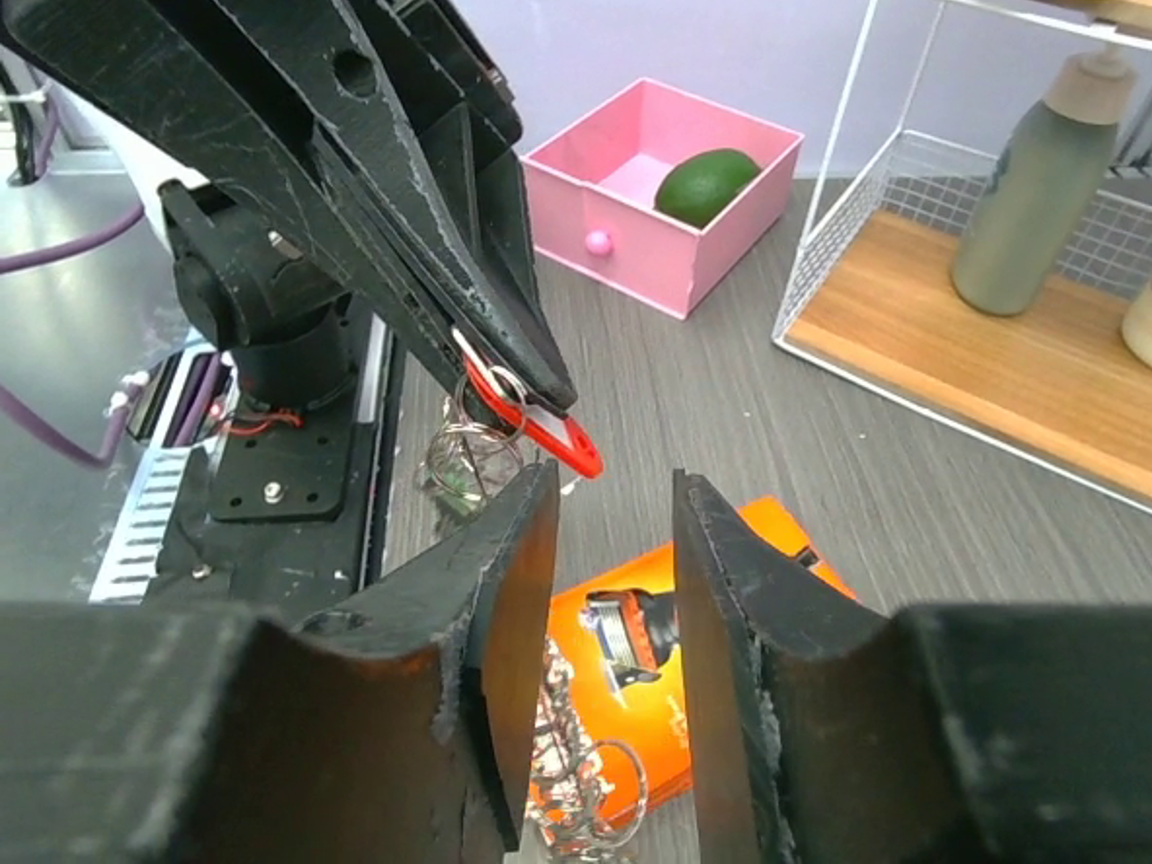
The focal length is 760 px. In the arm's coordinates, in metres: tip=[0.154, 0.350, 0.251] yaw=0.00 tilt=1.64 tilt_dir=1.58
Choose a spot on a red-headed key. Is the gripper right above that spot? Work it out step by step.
Red-headed key: pixel (561, 440)
Where the gripper would land: (583, 813)
Error right in the picture ~ -0.011 m
Error up in the picture ~ 0.022 m
Picture right, in the arm's axes = (cos(yaw), sin(yaw)) = (cos(0.00), sin(0.00)) = (1.000, 0.000)
Picture up, in the arm's axes = (-sin(yaw), cos(yaw)) = (0.000, 1.000)
Move = error right * picture right + error up * picture up = -0.011 * (1.000, 0.000) + 0.022 * (0.000, 1.000) = (-0.011, 0.022) m
Target = tip + move = (0.154, 0.350) + (-0.011, 0.022) = (0.143, 0.372) m
Distance to move = sqrt((-0.011)**2 + 0.022**2) = 0.025 m
Lined up (within 0.02 m)? 0.025 >= 0.02, so no
